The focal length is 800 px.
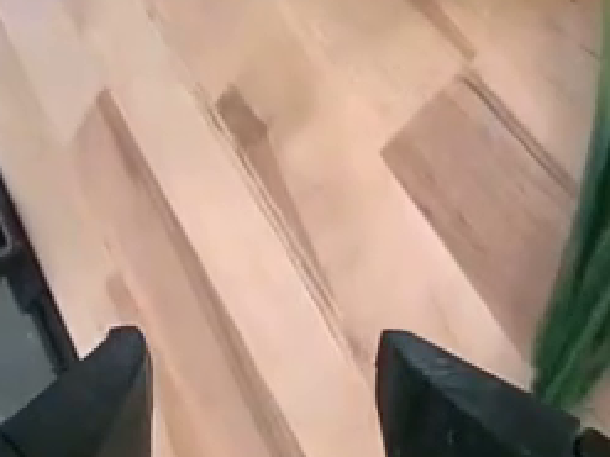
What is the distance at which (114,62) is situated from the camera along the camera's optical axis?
34.9cm

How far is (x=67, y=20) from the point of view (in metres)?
0.37

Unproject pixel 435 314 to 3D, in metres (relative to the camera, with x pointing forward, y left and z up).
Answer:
(0.252, -0.039, -0.026)

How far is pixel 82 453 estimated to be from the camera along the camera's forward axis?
0.07 m

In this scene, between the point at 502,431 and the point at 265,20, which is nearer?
the point at 502,431

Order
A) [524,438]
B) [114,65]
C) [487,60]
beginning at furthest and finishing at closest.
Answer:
[114,65], [487,60], [524,438]

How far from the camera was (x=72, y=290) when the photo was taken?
1.224 feet

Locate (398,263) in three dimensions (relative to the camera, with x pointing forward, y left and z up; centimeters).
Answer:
(25.9, -2.9, -1.1)

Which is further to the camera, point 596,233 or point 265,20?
point 265,20

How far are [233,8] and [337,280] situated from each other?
0.368 ft

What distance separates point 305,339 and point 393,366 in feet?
0.61

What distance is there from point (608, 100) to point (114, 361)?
16.1cm

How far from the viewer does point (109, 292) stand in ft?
1.17

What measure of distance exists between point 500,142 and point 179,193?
0.454 feet

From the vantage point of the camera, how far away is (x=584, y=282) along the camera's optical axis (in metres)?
0.21

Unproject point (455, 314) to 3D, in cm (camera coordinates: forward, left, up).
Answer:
(24.7, -4.4, -2.6)

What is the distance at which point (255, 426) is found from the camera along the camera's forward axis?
0.30 metres

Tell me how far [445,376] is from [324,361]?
19.2 centimetres

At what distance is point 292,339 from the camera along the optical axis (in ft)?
0.95

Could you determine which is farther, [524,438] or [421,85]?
[421,85]

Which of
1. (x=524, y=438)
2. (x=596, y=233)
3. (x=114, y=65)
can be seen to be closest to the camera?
(x=524, y=438)

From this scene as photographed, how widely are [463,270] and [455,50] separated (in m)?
0.07

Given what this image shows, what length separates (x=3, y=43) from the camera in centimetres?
41.0
